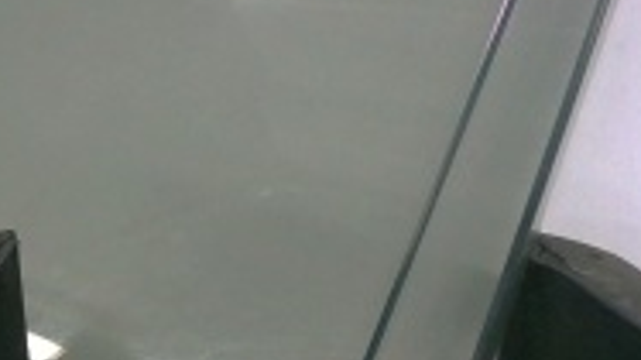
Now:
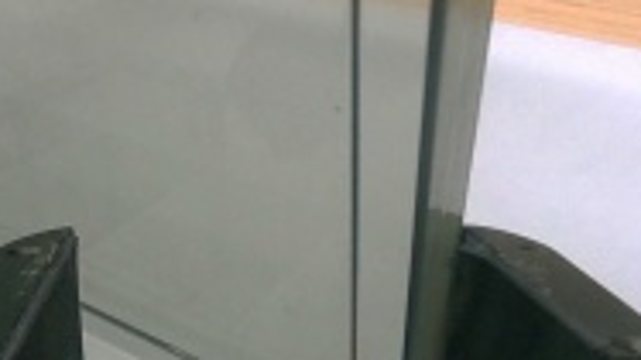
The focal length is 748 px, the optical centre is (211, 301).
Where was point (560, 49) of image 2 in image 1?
out of view
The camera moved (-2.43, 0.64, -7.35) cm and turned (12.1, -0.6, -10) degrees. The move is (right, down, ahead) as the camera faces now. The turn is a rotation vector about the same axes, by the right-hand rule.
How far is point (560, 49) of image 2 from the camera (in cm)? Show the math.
In image 1: out of view, so can't triangulate
Estimated depth ≈ 23.1 cm
